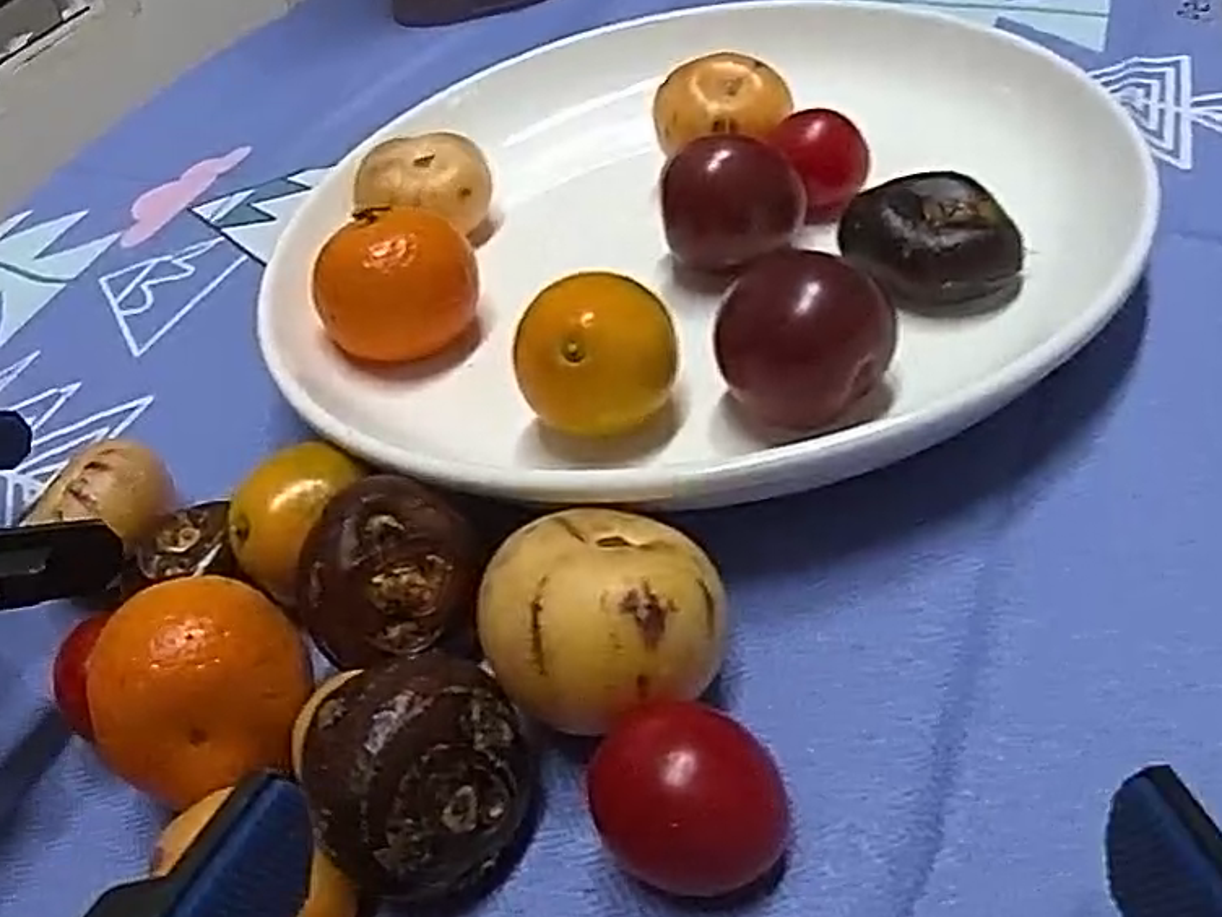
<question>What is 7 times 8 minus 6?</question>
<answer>7 times 8 minus 6 is 50.</answer>
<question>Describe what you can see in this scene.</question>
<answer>A white oval plate holding several small round fruits and other produce sits on a blue patterned cloth. More pieces in orange, red, pale yellow and dark brown are piled beside the plate. Parts of a gripper show at the edges of the view.</answer>
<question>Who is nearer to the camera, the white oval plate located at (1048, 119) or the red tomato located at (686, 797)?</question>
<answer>Closer: the red tomato</answer>
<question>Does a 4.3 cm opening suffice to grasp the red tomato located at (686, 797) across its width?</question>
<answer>Yes</answer>
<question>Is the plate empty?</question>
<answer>No, it has food on it.</answer>
